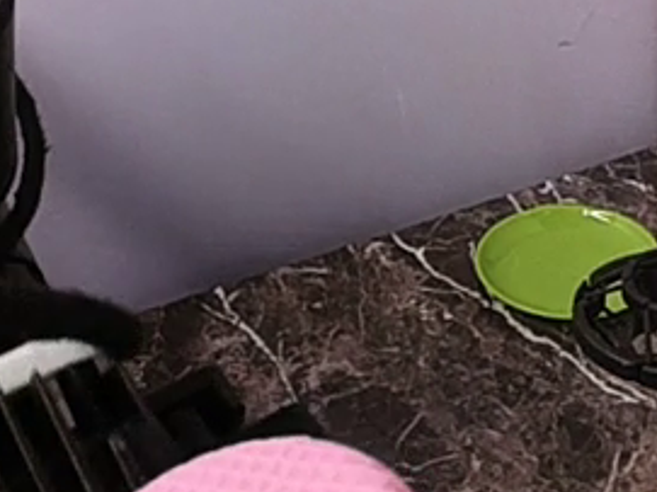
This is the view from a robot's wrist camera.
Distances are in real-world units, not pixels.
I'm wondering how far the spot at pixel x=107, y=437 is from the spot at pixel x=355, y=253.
About 24.4 inches
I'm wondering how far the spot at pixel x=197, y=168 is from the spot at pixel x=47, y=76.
About 6.0 inches
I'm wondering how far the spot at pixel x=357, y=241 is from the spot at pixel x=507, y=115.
About 7.5 inches
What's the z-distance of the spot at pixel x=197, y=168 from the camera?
About 27.7 inches
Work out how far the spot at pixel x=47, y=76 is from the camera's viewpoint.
About 24.4 inches
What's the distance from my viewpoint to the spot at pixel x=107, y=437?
About 4.0 inches
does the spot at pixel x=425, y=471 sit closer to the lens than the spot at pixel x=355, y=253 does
Yep
